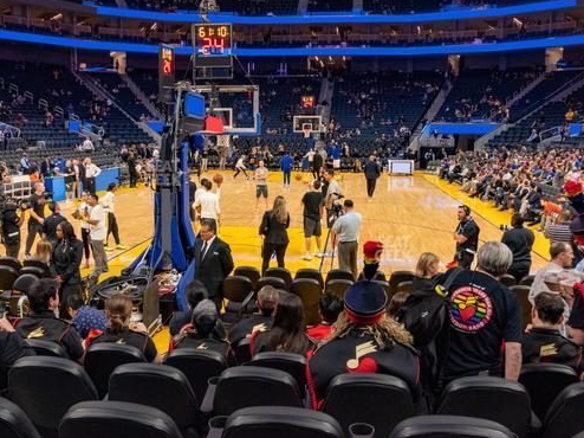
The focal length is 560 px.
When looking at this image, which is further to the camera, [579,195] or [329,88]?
[329,88]

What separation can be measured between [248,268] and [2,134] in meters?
21.9

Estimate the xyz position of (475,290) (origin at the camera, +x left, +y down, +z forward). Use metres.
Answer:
(-1.14, 0.44, 3.52)

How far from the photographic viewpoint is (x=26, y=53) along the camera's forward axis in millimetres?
39255

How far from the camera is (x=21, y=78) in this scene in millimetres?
36200

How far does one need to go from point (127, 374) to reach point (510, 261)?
8.07 ft

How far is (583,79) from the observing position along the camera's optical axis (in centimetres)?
3684

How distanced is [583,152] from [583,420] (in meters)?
24.9

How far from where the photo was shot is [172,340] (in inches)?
173

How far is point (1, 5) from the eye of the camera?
36694 millimetres

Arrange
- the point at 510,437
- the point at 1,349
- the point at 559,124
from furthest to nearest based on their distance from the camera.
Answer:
the point at 559,124, the point at 1,349, the point at 510,437

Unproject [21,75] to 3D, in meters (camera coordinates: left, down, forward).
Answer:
(18.12, -9.63, 36.62)

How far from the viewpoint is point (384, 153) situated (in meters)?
35.8

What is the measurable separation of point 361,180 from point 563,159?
9736mm

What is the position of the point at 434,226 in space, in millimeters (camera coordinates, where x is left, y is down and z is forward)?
(-3907, 204, 15407)

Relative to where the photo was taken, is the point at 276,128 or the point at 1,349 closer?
the point at 1,349

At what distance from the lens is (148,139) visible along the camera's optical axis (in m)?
37.0

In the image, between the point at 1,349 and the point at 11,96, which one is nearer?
the point at 1,349

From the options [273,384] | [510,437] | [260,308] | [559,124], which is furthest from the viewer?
[559,124]

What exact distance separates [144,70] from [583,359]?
4415 centimetres

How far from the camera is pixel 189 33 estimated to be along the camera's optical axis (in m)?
43.2

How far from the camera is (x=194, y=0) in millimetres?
43088

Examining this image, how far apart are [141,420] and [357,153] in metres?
33.9
